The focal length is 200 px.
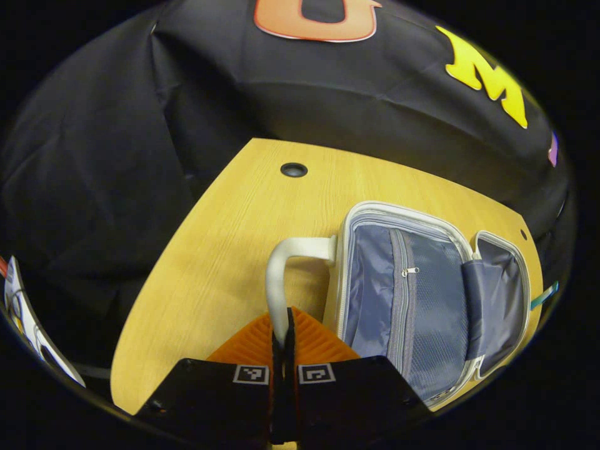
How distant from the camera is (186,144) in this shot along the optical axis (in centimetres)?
41.0

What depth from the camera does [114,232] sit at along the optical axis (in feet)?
1.074

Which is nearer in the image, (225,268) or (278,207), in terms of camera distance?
(225,268)

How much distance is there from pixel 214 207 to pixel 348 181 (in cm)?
24.2

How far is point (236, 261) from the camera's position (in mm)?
221

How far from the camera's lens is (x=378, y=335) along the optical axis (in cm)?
13.5

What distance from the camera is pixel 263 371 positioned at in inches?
2.39

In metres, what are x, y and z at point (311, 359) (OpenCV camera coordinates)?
(0.008, 0.077, 0.079)

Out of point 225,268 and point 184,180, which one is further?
point 184,180

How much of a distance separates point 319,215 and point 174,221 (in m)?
0.432

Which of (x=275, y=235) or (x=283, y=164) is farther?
(x=283, y=164)

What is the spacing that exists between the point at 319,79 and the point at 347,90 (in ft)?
0.203

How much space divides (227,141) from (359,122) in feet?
1.051

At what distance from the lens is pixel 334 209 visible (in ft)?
0.989

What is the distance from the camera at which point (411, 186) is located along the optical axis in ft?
1.249

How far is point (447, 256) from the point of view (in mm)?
196

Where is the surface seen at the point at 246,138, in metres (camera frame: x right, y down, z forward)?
(-0.129, -0.245, 0.437)

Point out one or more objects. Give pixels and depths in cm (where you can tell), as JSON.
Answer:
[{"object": "teal tube", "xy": [543, 295]}, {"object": "wooden table", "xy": [224, 231], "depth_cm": 24.9}, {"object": "small white suitcase", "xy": [429, 300], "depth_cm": 15.8}]
